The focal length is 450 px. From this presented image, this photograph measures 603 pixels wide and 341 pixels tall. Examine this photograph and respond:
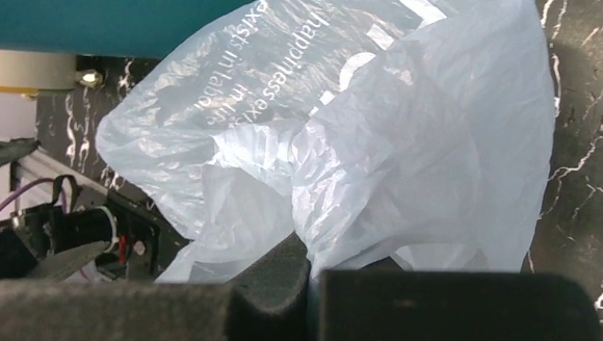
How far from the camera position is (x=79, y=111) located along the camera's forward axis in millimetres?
712

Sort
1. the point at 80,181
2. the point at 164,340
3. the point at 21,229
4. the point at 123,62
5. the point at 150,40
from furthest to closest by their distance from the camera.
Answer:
the point at 80,181 → the point at 123,62 → the point at 21,229 → the point at 150,40 → the point at 164,340

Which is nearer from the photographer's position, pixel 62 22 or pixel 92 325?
pixel 92 325

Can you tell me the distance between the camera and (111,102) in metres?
0.656

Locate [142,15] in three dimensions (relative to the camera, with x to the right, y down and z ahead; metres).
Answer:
(-0.113, -0.112, 0.336)

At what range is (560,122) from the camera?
299 millimetres

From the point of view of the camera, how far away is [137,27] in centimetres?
34.6

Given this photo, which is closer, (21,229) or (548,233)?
(548,233)

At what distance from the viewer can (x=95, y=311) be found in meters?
0.034

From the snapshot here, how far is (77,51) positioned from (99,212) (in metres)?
0.343

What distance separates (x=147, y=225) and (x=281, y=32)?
0.417 m

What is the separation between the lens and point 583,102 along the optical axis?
0.288 meters

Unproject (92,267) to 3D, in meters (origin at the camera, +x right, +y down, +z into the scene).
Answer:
(-0.297, 0.139, 0.690)

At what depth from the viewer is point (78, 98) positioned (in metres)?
0.711

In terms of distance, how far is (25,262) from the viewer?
0.393 metres

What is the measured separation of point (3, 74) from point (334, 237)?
0.562 meters

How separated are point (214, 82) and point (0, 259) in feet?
0.766

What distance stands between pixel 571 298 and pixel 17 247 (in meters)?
0.440

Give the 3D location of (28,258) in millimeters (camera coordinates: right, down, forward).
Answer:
(-220, 71, 396)

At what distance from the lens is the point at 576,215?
299 millimetres

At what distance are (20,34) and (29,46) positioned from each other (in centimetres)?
2.4

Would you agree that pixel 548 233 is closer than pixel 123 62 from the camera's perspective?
Yes

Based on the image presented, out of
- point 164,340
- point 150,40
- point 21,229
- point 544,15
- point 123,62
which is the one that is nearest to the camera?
point 164,340
